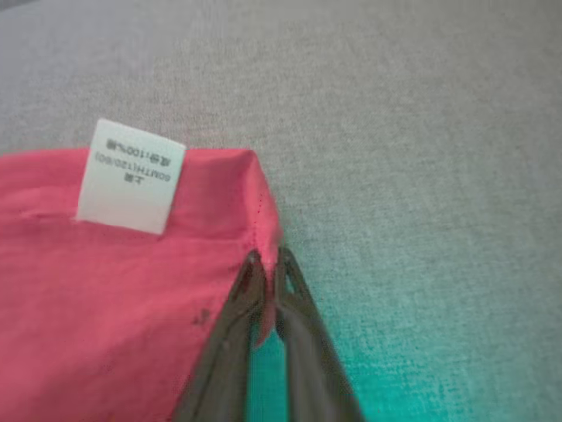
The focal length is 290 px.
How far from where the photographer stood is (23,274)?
0.092m

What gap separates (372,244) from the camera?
0.110 meters

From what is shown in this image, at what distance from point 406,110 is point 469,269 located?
0.076m

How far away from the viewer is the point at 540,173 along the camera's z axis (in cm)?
12.3

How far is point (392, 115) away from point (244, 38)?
0.305 feet

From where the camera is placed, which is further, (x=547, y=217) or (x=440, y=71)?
(x=440, y=71)

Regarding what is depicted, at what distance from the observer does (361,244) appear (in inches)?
4.33

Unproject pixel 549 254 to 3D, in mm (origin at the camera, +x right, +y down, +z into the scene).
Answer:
(99, 16, 107)

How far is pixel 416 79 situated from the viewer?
148 millimetres

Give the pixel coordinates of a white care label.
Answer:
(131, 175)

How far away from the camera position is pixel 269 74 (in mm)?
152

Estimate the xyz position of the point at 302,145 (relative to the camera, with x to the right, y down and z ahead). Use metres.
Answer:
(0.009, -0.029, 0.130)

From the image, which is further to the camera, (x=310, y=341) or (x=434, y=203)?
(x=434, y=203)

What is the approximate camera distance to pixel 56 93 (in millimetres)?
151

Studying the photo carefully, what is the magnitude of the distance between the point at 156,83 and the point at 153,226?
0.088 meters

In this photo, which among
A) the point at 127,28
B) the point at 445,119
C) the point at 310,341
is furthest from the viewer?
the point at 127,28

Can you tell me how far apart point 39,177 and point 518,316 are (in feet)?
0.584

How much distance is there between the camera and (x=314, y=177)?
0.123 meters
